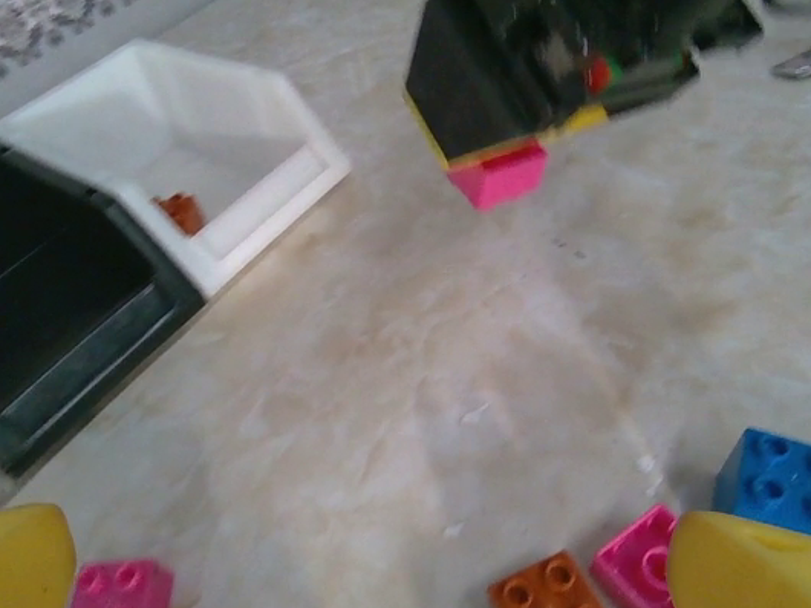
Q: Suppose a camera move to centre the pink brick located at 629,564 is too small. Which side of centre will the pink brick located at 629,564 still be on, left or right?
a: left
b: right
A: b: right
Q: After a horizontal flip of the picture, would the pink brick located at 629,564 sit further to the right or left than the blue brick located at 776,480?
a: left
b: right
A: b: right
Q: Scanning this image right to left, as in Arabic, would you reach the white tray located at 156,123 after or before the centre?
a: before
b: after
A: b: after
